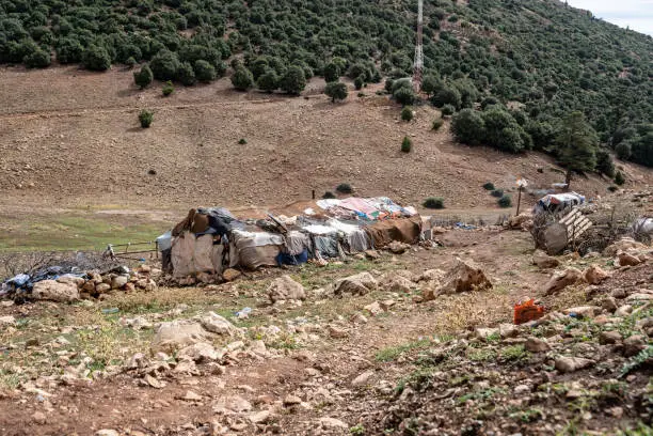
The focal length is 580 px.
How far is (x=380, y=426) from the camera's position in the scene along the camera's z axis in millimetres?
5562

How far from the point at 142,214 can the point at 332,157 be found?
14853 mm

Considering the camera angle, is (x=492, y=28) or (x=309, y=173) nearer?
(x=309, y=173)

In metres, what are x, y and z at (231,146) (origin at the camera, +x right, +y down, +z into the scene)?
(-7.03, -5.23, 42.81)

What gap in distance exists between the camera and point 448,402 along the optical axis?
536cm

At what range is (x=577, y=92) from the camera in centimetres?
6538

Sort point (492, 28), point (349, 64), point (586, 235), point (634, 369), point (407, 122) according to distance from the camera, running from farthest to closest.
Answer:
point (492, 28) > point (349, 64) > point (407, 122) > point (586, 235) > point (634, 369)

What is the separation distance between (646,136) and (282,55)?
115 ft

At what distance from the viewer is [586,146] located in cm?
4012

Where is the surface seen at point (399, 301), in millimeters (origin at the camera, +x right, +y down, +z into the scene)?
(1582, 1812, 12578)

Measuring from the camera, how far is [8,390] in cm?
662

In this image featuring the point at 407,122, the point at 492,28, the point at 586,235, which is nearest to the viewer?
the point at 586,235

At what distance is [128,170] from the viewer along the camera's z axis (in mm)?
38938

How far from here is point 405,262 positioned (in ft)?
60.7

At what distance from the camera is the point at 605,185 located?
42000mm

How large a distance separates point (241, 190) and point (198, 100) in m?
15.2

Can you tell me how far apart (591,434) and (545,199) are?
77.7ft

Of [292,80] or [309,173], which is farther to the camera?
[292,80]

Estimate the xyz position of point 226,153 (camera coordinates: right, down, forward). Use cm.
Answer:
(-721, -467, 4203)

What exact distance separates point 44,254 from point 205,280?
8308mm

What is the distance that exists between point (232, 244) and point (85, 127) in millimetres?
30924

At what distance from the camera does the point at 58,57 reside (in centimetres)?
5303

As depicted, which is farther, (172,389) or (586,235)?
(586,235)
